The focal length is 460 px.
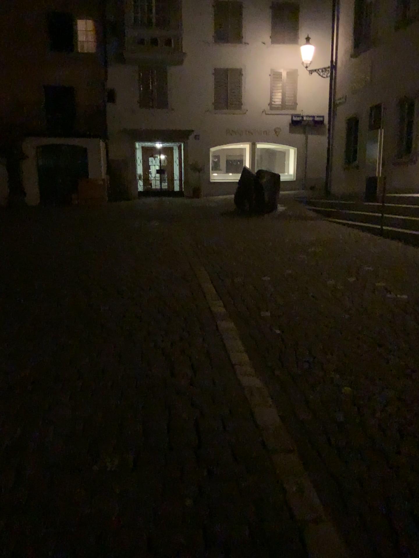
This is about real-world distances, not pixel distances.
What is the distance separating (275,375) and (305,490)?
3.60 ft

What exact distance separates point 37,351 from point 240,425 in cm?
163

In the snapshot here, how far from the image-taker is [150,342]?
11.5 ft

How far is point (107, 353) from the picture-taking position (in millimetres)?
3268

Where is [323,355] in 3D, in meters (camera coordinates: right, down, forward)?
(0.81, 0.58, 3.27)

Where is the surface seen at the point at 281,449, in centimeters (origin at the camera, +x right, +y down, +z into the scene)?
(35, 85, 224)

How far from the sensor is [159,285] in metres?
4.98

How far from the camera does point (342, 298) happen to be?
4480mm

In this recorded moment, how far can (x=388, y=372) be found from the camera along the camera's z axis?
2.97 m

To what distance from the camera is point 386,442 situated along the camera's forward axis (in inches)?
89.4

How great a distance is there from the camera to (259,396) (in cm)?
270

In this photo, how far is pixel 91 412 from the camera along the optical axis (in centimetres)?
249

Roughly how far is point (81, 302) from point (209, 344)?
1535 mm

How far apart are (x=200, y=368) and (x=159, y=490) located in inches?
46.8

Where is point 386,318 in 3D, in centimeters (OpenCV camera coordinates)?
(152, 39, 395)

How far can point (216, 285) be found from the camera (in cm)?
498
